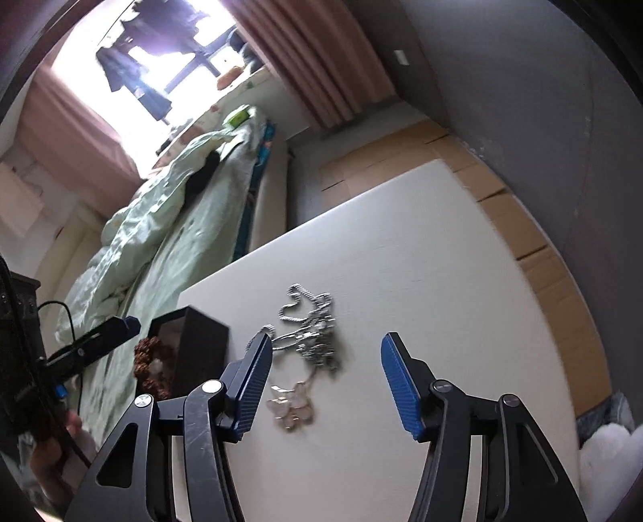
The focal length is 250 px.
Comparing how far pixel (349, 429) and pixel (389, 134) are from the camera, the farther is pixel (389, 134).
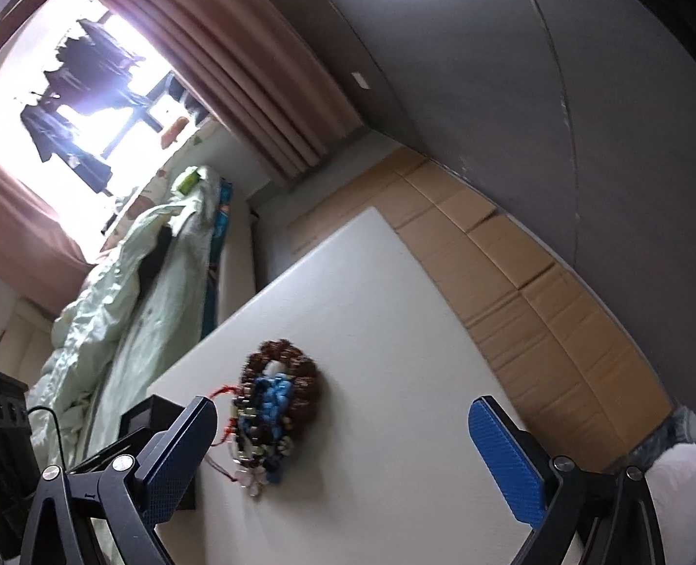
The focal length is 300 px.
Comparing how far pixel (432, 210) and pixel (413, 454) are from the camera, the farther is pixel (432, 210).
